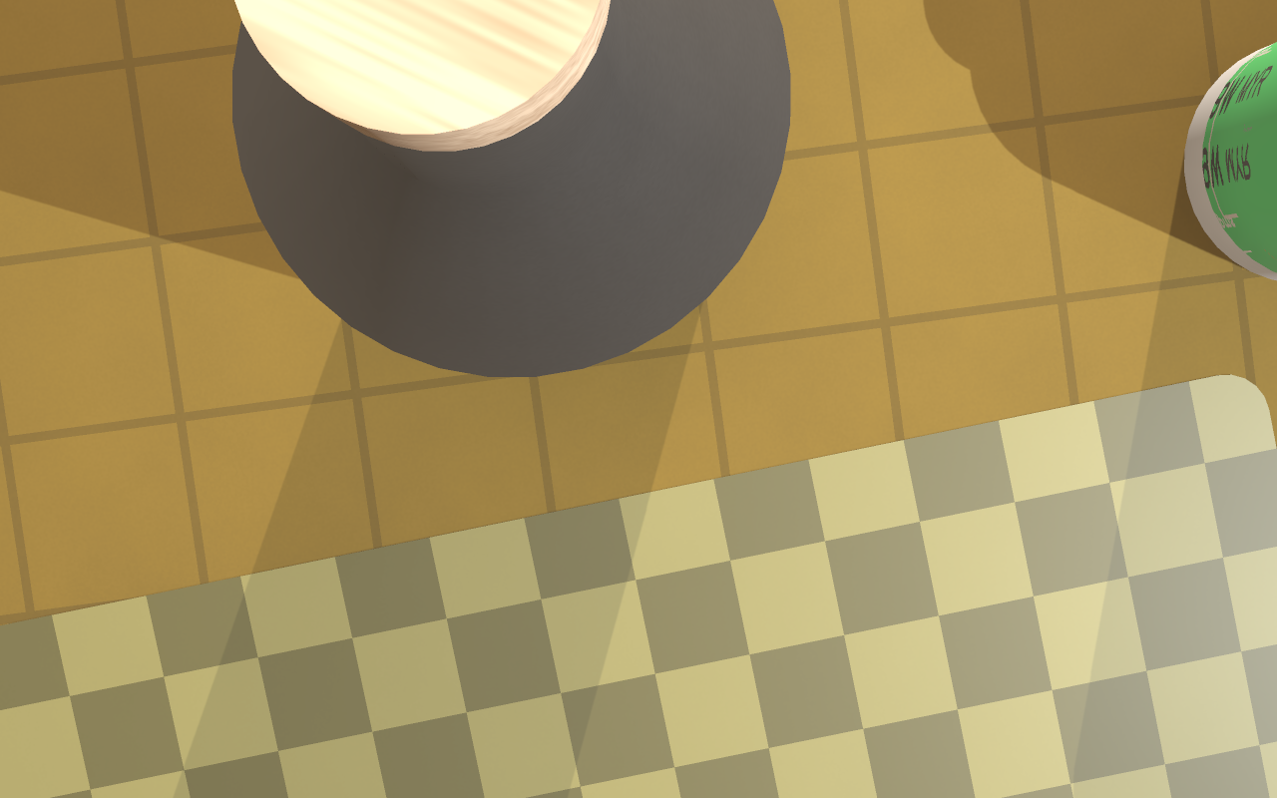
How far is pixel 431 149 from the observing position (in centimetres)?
17.0

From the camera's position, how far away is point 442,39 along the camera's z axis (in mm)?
155

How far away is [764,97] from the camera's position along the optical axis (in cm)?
26.0

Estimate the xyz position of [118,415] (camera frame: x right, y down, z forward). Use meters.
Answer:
(-0.120, 0.004, 0.458)

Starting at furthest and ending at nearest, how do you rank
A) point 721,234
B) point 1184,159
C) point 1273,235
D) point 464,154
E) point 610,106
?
point 1184,159 > point 1273,235 > point 721,234 > point 610,106 > point 464,154

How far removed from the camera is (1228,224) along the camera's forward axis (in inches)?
17.16

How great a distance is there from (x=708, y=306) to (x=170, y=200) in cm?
12.6

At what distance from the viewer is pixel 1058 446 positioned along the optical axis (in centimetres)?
45.8

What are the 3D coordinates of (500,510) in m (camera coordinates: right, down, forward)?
(-0.032, 0.026, 0.459)

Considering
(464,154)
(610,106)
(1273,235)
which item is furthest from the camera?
(1273,235)

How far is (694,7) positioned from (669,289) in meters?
0.039

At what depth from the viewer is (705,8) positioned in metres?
0.244

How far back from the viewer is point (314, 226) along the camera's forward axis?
252mm

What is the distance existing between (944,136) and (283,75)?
31.7 centimetres

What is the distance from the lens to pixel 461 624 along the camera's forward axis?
0.460m

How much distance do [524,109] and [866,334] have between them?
304 millimetres

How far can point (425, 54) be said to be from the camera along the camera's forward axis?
15.5 cm

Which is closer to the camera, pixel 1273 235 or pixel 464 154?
pixel 464 154

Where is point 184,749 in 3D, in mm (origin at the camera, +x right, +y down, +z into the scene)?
(-105, 81, 461)

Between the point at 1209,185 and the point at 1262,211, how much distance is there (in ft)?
0.096

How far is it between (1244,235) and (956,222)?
6.4cm

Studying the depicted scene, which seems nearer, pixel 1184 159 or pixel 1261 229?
pixel 1261 229

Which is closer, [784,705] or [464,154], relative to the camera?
[464,154]
